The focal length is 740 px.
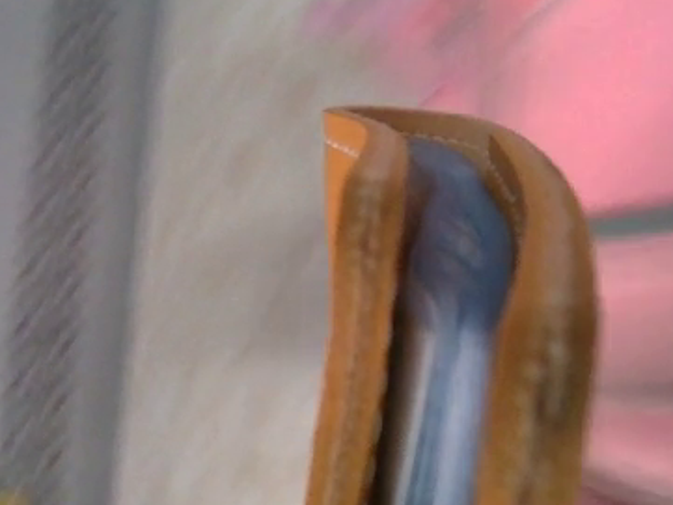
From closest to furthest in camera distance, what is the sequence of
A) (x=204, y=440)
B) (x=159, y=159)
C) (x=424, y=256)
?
(x=424, y=256) → (x=204, y=440) → (x=159, y=159)

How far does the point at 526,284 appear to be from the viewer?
0.176 ft

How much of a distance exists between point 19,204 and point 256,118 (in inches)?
13.00

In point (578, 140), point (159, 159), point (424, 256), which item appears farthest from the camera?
point (159, 159)

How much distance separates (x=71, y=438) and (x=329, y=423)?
30.84 inches

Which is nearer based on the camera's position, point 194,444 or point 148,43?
point 194,444

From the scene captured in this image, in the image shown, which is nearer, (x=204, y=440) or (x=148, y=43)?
(x=204, y=440)

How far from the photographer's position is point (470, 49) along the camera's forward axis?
293 millimetres

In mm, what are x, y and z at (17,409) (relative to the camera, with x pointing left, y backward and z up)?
(323, -746, -160)

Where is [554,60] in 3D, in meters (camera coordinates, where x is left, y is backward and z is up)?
(-0.076, -0.257, 0.066)

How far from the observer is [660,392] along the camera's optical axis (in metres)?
0.208

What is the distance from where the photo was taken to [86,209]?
0.812 meters

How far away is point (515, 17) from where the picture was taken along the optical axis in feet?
0.904

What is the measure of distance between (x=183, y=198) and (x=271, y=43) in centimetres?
17.4

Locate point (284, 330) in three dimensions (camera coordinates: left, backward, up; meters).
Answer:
(0.035, -0.495, -0.053)

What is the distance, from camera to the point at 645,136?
0.225 meters

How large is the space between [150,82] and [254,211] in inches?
12.93

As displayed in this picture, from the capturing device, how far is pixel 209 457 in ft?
1.816

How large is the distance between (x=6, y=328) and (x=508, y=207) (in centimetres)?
77.7

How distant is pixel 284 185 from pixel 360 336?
0.473 m

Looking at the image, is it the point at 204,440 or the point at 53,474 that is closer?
the point at 204,440

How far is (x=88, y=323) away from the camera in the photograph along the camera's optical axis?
0.797 meters

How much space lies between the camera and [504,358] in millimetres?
53
